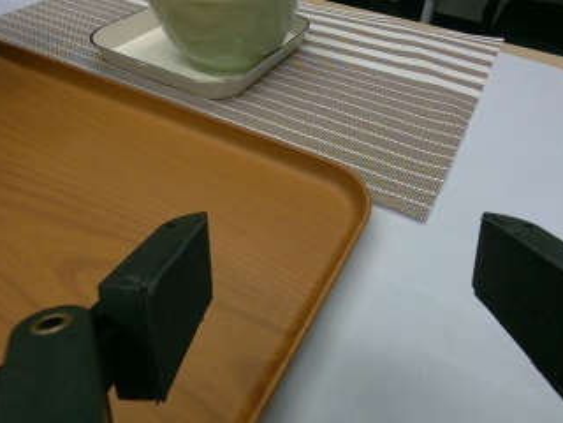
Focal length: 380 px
### What depth would a depth sensor at the camera report for pixel (x=375, y=37)? Reply in plain English.
Somewhere near 36.9 cm.

### Along the viewing direction, how far away is pixel (x=349, y=25)? Reply in plain English.
Roughly 38.8 cm from the viewpoint.

### What's the camera's distance to pixel (x=359, y=189)? Reply in plain English.
Somewhere near 21.1 cm.

### Guess how far pixel (x=400, y=90) is from the lens. Reply in plain English.
Roughly 30.2 cm.

### how far is pixel (x=400, y=90) from pixel (x=92, y=254) in real life
Reply in plain English.
Roughly 24.8 cm in a straight line.

